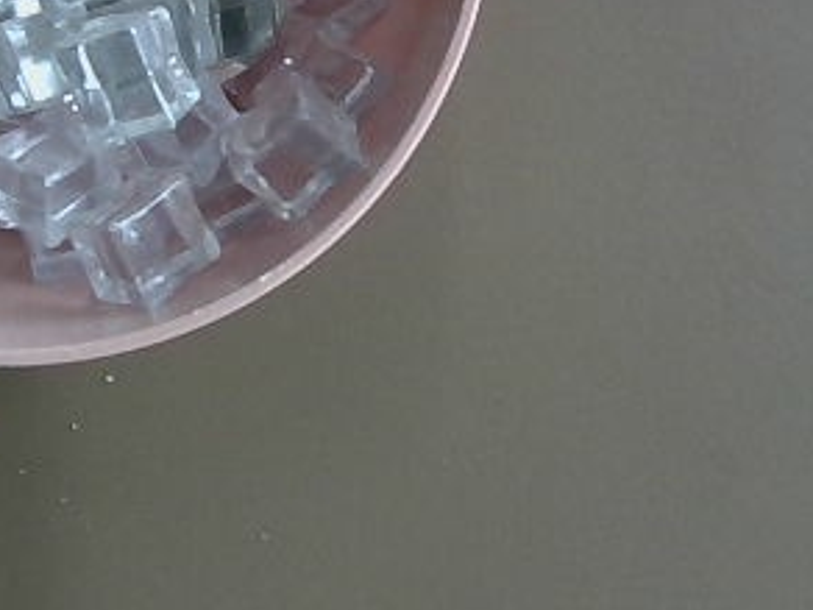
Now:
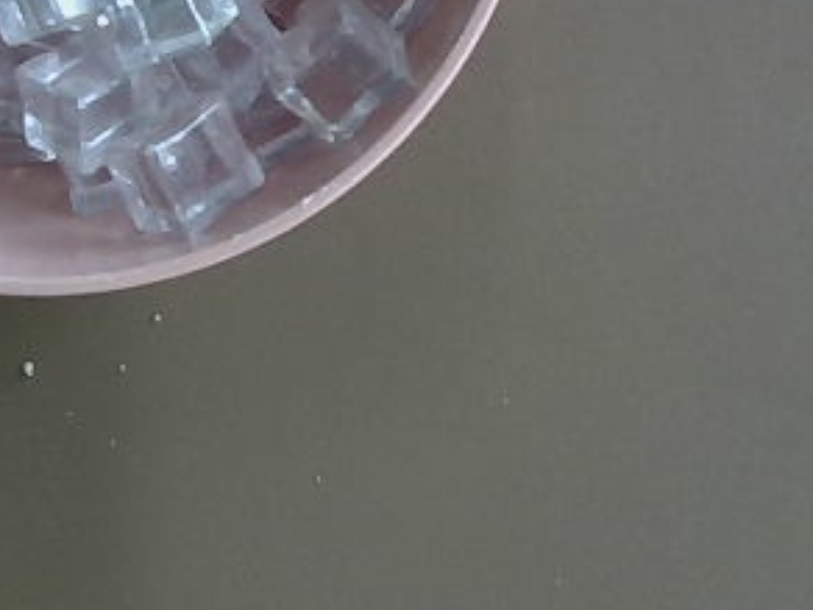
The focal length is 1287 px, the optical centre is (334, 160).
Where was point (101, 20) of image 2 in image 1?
[68, 101]
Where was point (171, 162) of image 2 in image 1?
[132, 237]
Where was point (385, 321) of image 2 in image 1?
[331, 385]
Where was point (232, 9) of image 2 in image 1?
[194, 93]
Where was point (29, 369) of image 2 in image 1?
out of view
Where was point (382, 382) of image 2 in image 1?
[328, 445]
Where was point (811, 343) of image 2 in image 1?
[735, 410]
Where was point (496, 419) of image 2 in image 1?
[437, 481]
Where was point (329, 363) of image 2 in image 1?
[277, 425]
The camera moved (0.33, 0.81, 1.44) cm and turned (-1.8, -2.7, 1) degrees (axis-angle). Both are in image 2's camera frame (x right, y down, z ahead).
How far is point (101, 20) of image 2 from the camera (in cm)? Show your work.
Match in image 1: (68, 101)
Lens distortion: small
Without the rotation = (68, 101) rotated by (1.8, 2.7, -1) degrees = (129, 65)
Parallax in y = 65 - 20 = 45 px
Pixels from centre = 65 - 160 = -95 px
Depth = (focal length × move down - pixels from centre × move ahead) / parallax = (1287 × 0.81 - (-95) × 1.44) / 45 = (1042.47 - (-136.8)) / 45 = 1179.27 / 45 = 26.2 cm
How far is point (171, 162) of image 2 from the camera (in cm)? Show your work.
Match in image 1: (132, 237)
Lens distortion: small
Without the rotation = (132, 237) rotated by (1.8, 2.7, -1) degrees = (195, 199)
Parallax in y = 199 - 162 = 37 px
Pixels from centre = 199 - 160 = 39 px
Depth = (focal length × move down - pixels from centre × move ahead) / parallax = (1287 × 0.81 - 39 × 1.44) / 37 = (1042.47 - 56.16) / 37 = 986.31 / 37 = 26.7 cm
